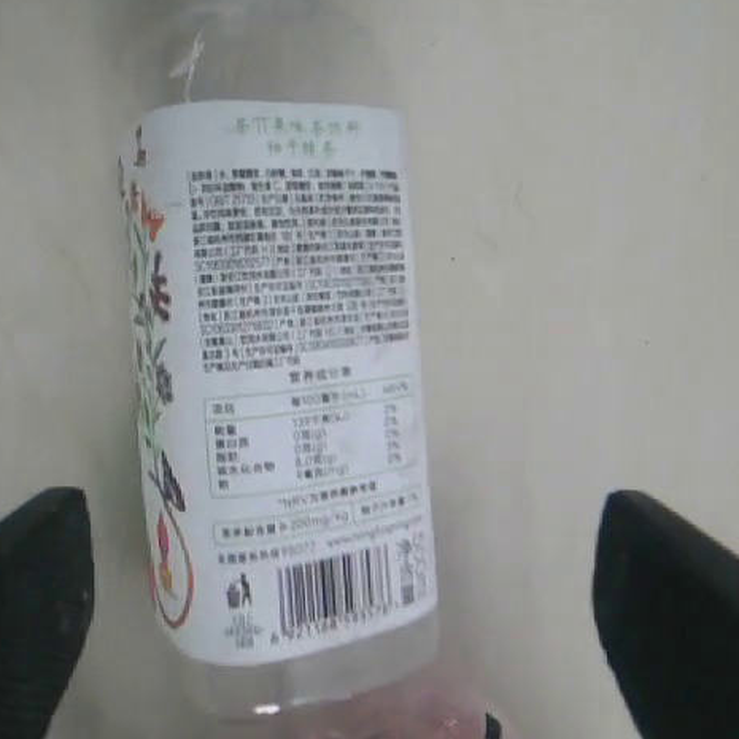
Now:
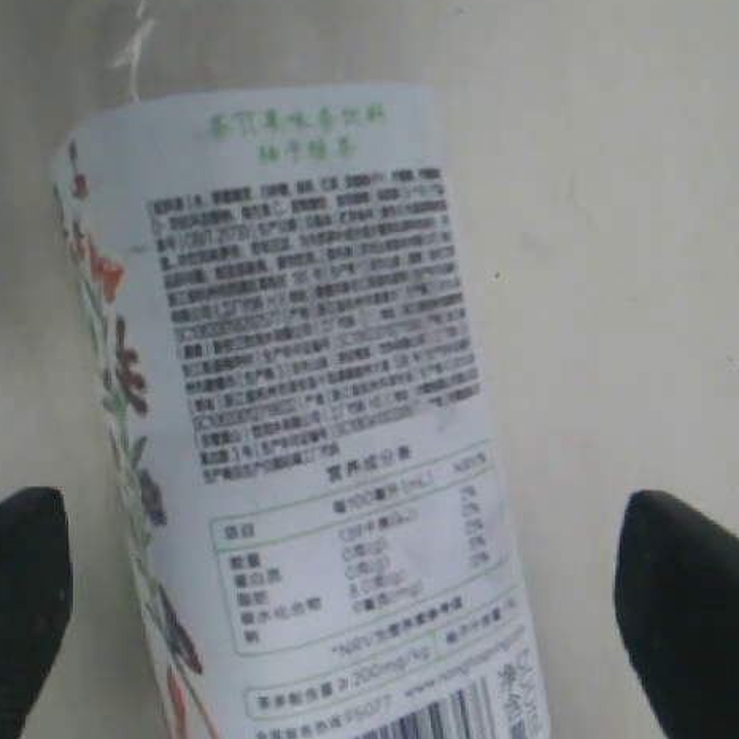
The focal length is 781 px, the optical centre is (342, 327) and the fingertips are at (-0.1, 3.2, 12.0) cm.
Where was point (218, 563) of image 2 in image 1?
[206, 430]
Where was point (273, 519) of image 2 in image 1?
[247, 402]
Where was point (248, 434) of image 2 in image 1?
[237, 341]
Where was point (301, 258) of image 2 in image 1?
[288, 222]
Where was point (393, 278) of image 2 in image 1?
[353, 246]
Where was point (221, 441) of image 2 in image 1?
[218, 343]
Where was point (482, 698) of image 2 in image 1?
[383, 559]
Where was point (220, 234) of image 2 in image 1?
[234, 199]
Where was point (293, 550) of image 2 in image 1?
[259, 426]
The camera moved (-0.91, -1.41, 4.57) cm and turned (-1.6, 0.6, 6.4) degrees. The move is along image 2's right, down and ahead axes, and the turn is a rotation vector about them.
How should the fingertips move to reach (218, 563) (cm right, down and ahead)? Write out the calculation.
Match in image 1: (206, 430)
Lens distortion: small
Corrected for the turn = (206, 430) rotated by (1.6, -0.6, -6.4) degrees = (209, 423)
Shift in y = 423 − 563 = -140 px
Pixels from centre = 423 − 327 = 96 px
Depth = (focal length × move down − pixels from centre × move ahead) / shift = (781 × (-1.41) − 96 × 4.57) / (-140) = (-1101.21 − 438.72) / (-140) = -1539.93 / (-140) = 11.0 cm
Right of the camera = (x − centre x) × depth / focal length = (218 − 342) × 11.0 / 781 = -1.7 cm
Down from the camera = (y − centre y) × depth / focal length = (563 − 327) × 11.0 / 781 = 3.3 cm
Offset = (right, down, depth) − fingertips = (-1.7, 3.3, 11.0) − (-0.1, 3.2, 12.0) = (-1.6, 0.1, -1.0) cm
Between the fingers? yes
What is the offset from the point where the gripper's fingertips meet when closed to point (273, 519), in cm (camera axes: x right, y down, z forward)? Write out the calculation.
Match in image 1: (247, 402)
Lens distortion: small
Corrected for the turn = (247, 402) rotated by (1.6, -0.6, -6.4) degrees = (247, 391)
Shift in y = 391 − 519 = -128 px
Pixels from centre = 391 − 327 = 64 px
Depth = (focal length × move down − pixels from centre × move ahead) / shift = (781 × (-1.41) − 64 × 4.57) / (-128) = (-1101.21 − 292.48) / (-128) = -1393.69 / (-128) = 10.9 cm
Right of the camera = (x − centre x) × depth / focal length = (273 − 342) × 10.9 / 781 = -1.0 cm
Down from the camera = (y − centre y) × depth / focal length = (519 − 327) × 10.9 / 781 = 2.7 cm
Offset = (right, down, depth) − fingertips = (-1.0, 2.7, 10.9) − (-0.1, 3.2, 12.0) = (-0.9, -0.5, -1.1) cm
Between the fingers? yes
